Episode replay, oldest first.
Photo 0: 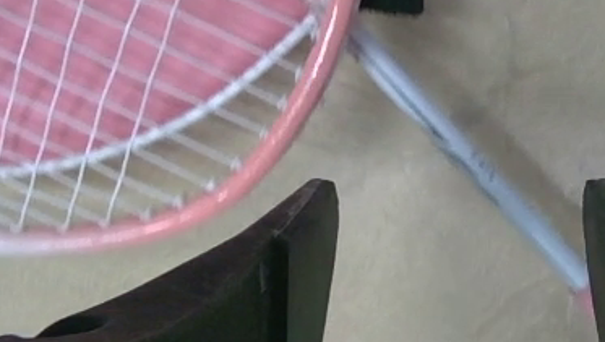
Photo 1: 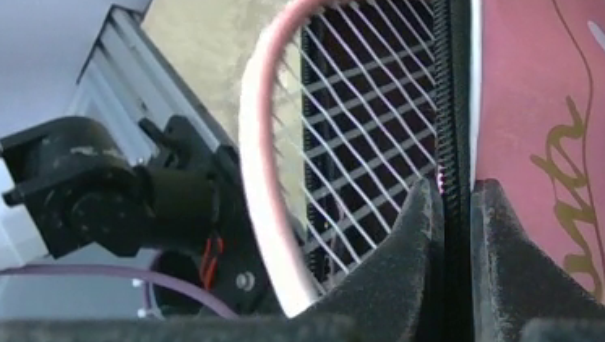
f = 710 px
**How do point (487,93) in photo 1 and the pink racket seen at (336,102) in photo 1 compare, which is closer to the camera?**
Point (487,93) in photo 1

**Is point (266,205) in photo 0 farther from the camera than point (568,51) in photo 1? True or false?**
True

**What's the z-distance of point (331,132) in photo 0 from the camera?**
19.3 cm

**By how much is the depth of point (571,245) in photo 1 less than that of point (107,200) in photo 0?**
4.8 cm

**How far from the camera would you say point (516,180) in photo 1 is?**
14.1 cm

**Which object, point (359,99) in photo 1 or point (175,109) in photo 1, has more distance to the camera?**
Point (175,109) in photo 1

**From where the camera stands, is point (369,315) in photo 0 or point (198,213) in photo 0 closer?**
Point (198,213) in photo 0

